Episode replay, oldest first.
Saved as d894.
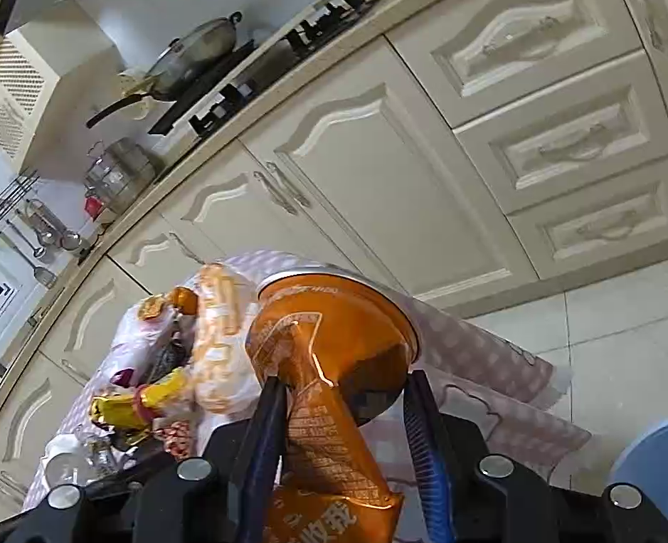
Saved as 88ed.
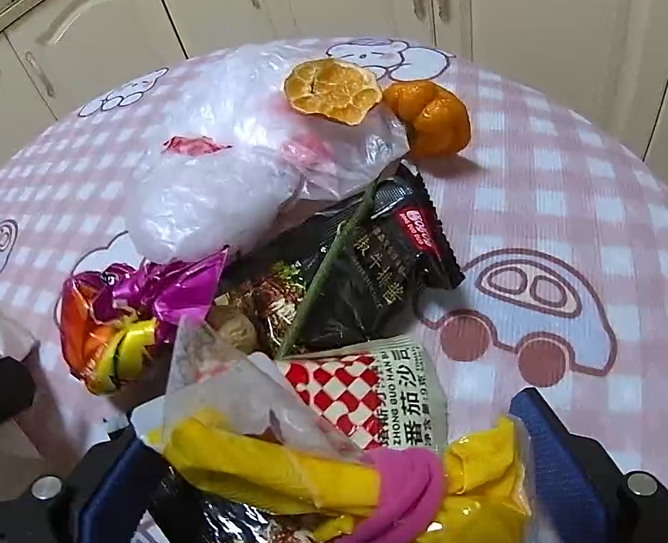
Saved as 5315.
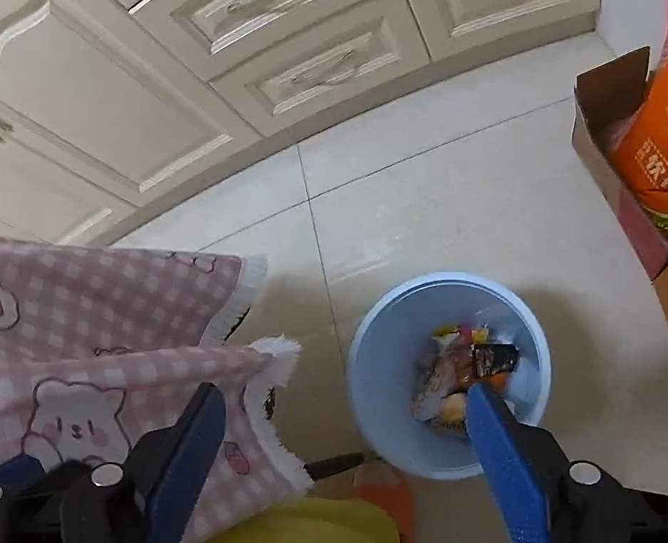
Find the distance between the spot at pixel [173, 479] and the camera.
78 mm

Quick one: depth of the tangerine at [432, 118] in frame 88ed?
151 mm

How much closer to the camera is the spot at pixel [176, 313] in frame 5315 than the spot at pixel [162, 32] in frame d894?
942 mm

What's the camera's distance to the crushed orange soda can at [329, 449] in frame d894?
99 mm

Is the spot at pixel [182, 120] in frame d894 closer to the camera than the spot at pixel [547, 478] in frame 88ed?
No

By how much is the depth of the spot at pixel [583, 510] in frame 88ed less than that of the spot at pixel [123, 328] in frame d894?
363 mm

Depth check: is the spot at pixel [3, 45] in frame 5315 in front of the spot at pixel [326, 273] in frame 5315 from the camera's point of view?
Yes

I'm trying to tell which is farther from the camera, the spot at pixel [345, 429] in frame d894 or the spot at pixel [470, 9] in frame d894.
The spot at pixel [470, 9] in frame d894

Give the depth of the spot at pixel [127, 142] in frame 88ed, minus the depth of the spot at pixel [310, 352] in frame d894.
131 mm

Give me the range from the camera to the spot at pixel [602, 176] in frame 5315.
618 mm

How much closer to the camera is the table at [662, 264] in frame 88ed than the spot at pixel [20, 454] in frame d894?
851 mm

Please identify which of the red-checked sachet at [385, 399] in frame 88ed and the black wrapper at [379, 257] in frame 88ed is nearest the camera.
The red-checked sachet

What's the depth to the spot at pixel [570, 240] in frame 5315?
706 mm

